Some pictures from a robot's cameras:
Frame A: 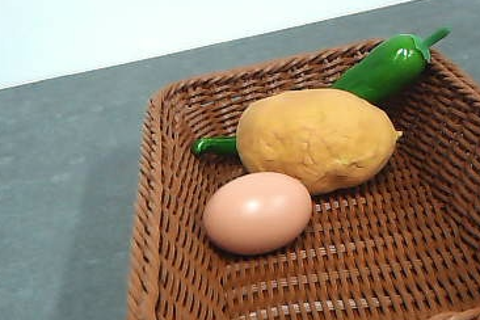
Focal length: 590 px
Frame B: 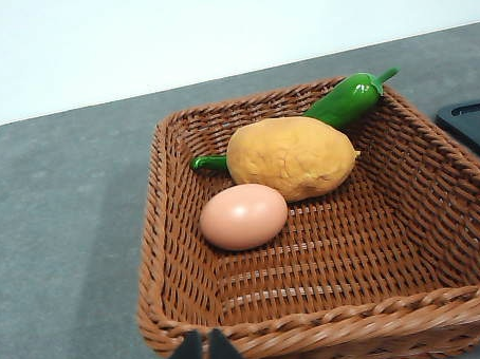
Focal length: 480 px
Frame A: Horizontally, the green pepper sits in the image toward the right.
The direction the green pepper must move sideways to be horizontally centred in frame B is left.
